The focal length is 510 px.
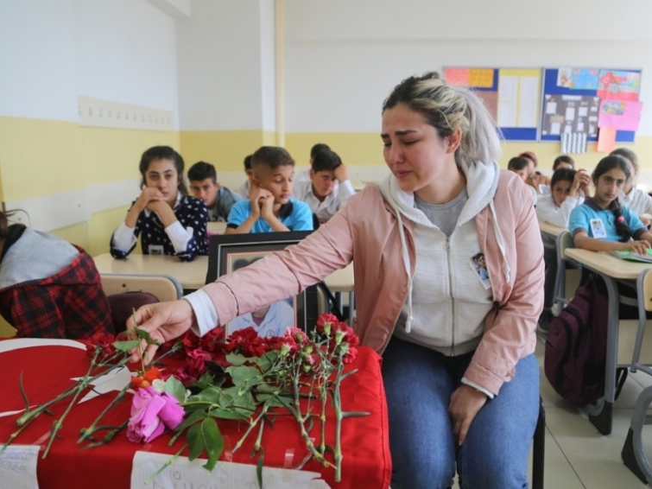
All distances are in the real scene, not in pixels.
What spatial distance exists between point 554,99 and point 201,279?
516cm

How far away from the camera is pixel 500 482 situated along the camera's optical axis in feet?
3.71

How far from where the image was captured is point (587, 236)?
8.99 feet

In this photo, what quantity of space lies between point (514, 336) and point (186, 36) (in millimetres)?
4429

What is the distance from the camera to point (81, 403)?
0.82 m

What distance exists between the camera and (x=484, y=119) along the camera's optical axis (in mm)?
1430

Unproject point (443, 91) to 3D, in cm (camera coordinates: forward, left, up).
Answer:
(133, -31, 40)

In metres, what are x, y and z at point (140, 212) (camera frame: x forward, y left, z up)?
(2.53, 0.93, 0.16)

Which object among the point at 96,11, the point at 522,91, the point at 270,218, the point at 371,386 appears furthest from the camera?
the point at 522,91

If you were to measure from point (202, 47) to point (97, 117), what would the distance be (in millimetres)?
1851

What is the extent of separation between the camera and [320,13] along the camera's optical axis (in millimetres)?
5554

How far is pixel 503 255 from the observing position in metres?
1.33

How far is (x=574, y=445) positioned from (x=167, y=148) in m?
2.46

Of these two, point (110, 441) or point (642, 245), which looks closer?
point (110, 441)

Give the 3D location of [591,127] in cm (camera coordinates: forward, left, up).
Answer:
(588, -309, 136)

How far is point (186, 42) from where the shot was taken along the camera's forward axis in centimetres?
473

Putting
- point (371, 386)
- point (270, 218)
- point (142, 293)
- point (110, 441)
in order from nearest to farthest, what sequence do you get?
1. point (110, 441)
2. point (371, 386)
3. point (142, 293)
4. point (270, 218)

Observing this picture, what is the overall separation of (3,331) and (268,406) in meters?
2.27

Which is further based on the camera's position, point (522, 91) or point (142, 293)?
point (522, 91)

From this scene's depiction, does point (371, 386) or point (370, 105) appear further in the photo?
point (370, 105)

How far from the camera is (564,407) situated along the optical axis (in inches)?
97.0

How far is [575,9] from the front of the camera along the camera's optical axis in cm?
557

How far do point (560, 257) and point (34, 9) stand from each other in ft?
10.0
